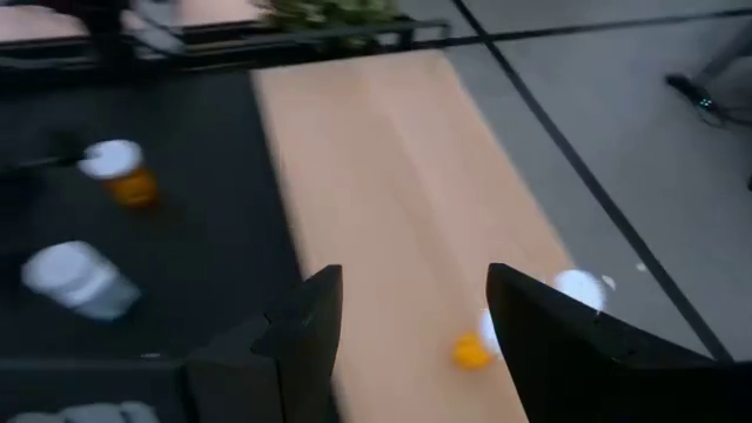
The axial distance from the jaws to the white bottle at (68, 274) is 17.2 centimeters.
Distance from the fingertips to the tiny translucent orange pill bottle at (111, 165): 39.3 centimeters.
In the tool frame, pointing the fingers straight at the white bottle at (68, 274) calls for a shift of 26.1 centimeters left and 9.8 centimeters down.
